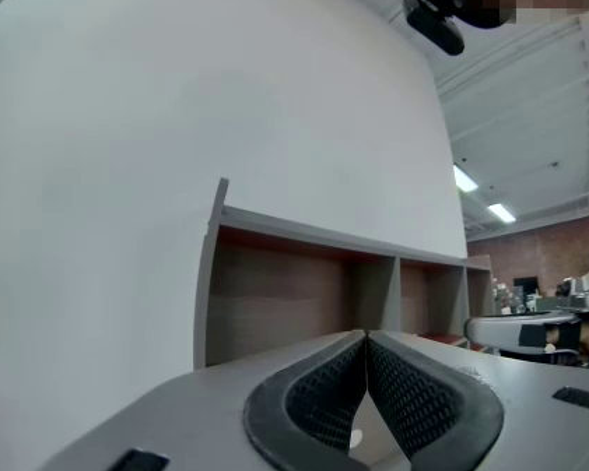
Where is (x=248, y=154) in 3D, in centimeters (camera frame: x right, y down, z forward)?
(-10.2, -16.9, 44.3)

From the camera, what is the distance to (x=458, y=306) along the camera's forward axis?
0.466 m

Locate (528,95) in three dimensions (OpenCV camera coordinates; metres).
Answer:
(2.065, -1.368, 0.952)

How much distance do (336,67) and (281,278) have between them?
0.721 metres

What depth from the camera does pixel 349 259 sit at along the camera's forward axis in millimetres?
415

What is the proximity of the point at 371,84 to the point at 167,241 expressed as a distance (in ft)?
2.787

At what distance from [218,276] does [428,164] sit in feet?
2.829

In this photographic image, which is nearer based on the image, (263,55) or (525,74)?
(263,55)

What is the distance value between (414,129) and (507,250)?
4.936 metres

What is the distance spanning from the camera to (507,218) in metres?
2.822

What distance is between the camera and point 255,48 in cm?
49.8

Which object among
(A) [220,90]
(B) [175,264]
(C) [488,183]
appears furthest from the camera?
(C) [488,183]

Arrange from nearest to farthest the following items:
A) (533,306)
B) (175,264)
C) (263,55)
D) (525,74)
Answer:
(175,264) < (263,55) < (525,74) < (533,306)

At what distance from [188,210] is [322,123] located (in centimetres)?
40.3

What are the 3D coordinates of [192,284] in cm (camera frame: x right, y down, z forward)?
(-17.4, 8.1, 35.8)

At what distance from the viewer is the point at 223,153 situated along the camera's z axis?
42.2 cm

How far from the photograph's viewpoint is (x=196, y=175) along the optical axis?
0.395 metres

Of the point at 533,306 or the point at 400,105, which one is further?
the point at 533,306

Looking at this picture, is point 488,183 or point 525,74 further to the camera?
point 488,183

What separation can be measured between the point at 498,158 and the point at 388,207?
9.311 feet

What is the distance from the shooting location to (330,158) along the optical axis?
0.528m

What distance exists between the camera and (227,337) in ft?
1.159

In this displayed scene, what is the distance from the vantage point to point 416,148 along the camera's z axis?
0.721 m
